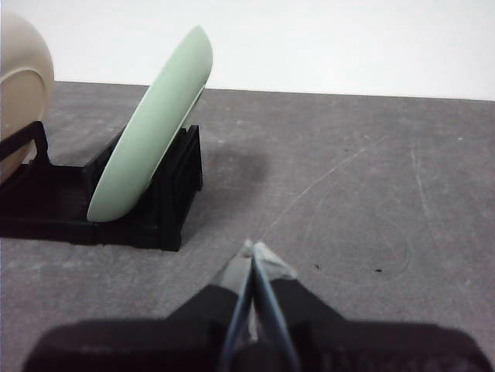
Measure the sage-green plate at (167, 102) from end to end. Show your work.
True span ≈ 17.3 cm
Opposite edges: (100, 221), (205, 34)
Span in the image = √((205 - 100)² + (221 - 34)²) = 214 px
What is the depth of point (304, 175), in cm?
44.4
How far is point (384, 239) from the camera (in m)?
0.337
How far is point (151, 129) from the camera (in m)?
0.237
